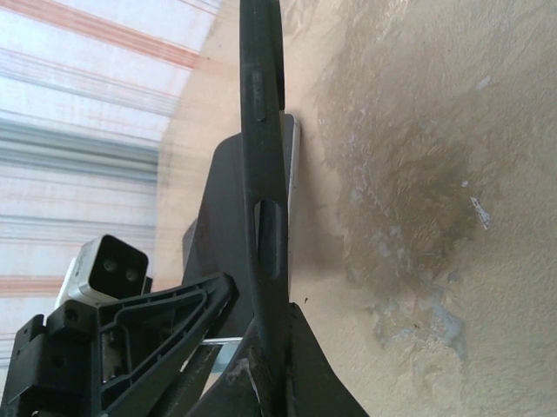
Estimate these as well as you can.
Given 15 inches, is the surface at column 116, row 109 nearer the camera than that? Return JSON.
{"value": false}
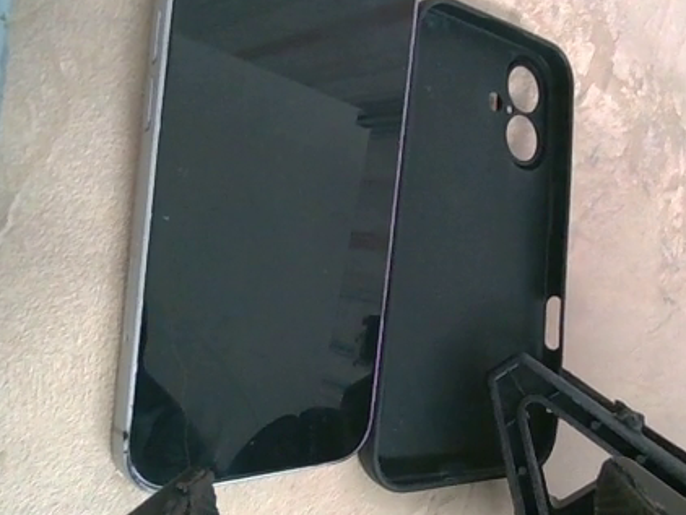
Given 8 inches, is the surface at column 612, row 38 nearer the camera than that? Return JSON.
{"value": false}
